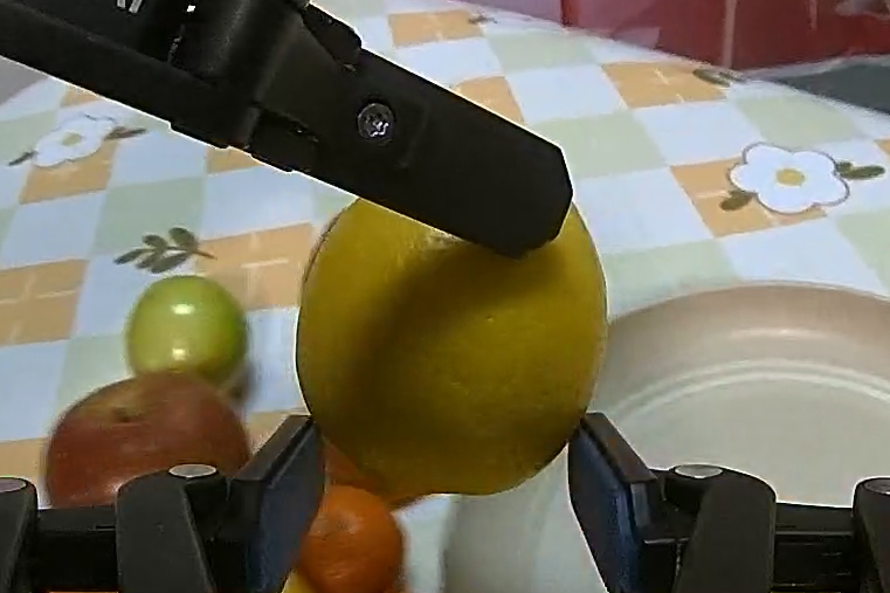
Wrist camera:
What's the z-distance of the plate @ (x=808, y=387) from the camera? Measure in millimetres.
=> Approximately 274 millimeters.
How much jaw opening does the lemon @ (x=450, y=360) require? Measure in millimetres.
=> Close to 48 millimeters.
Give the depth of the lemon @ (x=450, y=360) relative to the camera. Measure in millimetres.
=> Depth: 125 millimeters.
